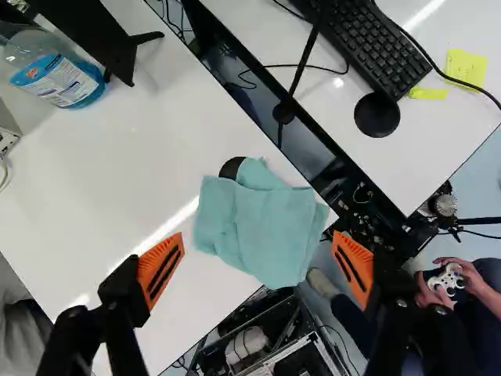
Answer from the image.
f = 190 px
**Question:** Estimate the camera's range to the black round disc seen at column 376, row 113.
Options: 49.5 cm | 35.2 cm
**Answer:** 35.2 cm

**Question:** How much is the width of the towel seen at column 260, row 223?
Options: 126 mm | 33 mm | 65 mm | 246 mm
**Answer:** 246 mm

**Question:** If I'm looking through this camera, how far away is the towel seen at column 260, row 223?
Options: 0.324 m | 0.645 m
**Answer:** 0.324 m

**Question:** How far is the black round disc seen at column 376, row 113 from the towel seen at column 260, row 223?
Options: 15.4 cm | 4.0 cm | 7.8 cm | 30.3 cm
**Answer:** 30.3 cm

